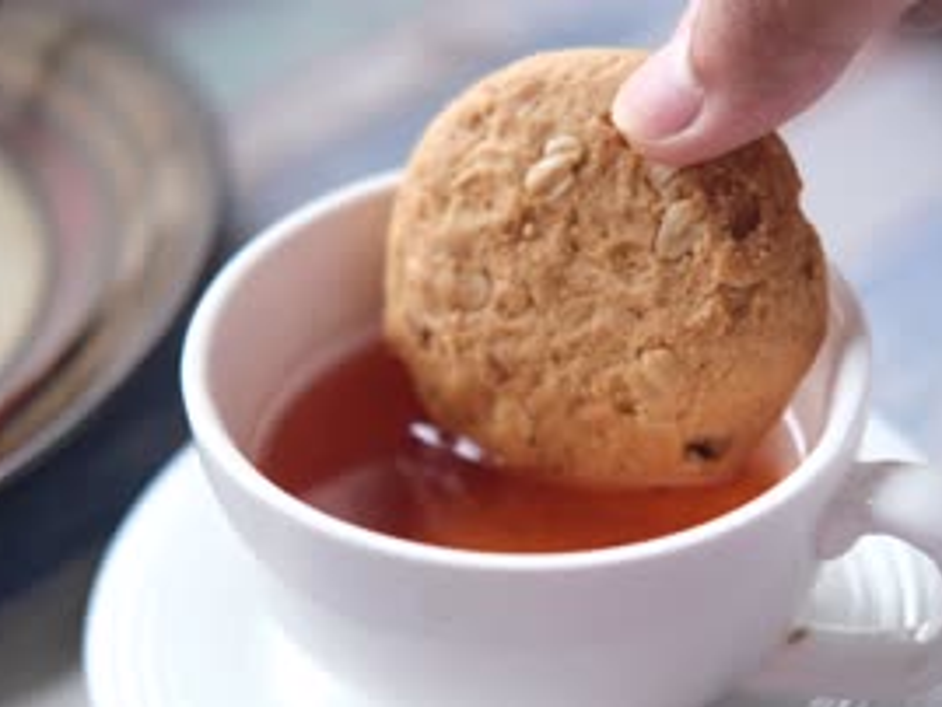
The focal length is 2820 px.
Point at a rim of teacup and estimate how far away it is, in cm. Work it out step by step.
Location: (383, 544)
Edges: (180, 383), (852, 453)
Span in the image = sqrt((852 - 180)^2 + (453 - 383)^2) = 676 px
Real span: about 9.4 cm
Distance from the camera = focal length * real span / span in the image = 2820 * 9.4 / 676 = 39.2 cm
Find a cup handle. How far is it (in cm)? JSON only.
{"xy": [898, 649], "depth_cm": 39.8}
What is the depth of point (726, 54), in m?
0.389
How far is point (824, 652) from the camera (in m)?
0.401
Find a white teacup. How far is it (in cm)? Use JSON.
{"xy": [562, 603], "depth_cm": 36.6}
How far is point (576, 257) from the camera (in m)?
0.390
